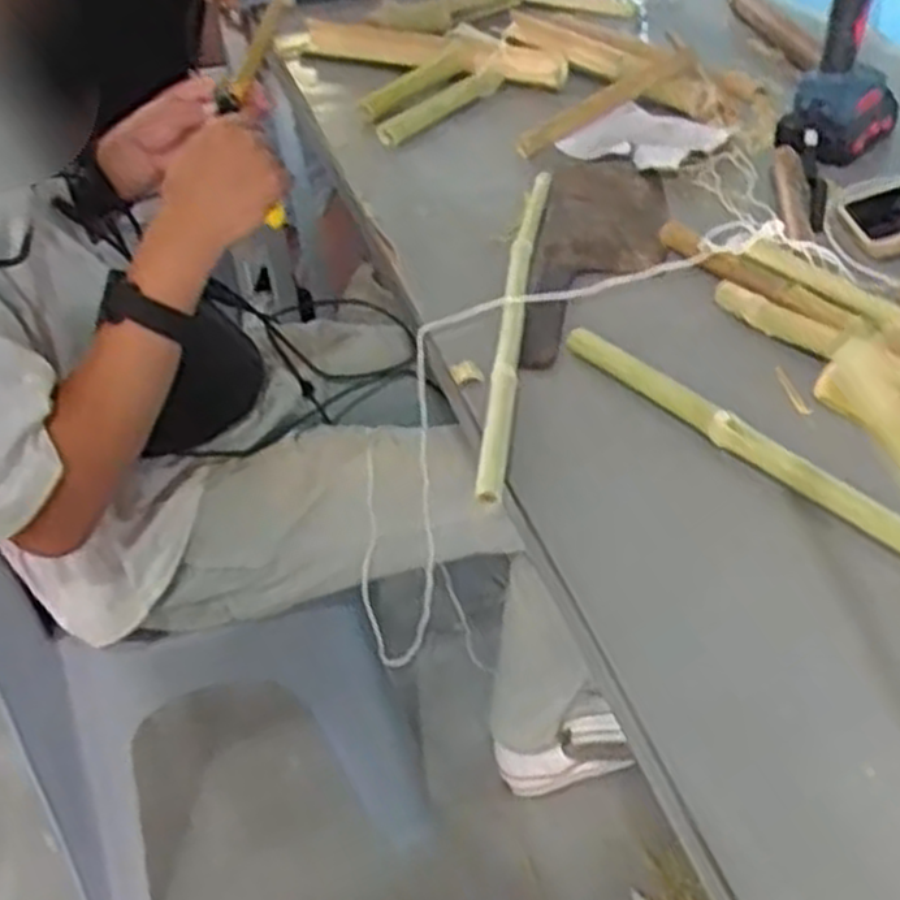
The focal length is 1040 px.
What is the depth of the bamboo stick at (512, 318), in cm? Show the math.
Opposite edges: (536, 175), (486, 503)
Real size ≈ 22.2 cm
Size in pixels = √((536 - 486)² + (503 - 175)²) = 332 px
Depth = focal length · real size / size in pixels = 1040 · 22.2 / 332 = 69.5 cm
